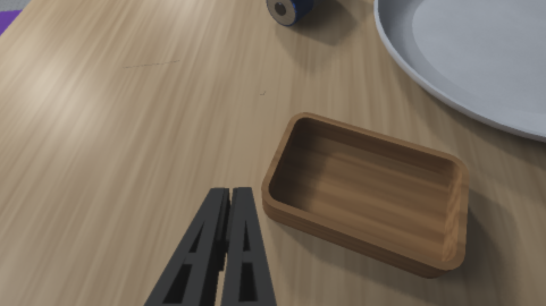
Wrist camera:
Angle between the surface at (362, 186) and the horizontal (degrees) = 0
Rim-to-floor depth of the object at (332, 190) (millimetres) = 13
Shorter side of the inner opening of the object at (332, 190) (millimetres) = 45
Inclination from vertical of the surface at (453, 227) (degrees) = 1
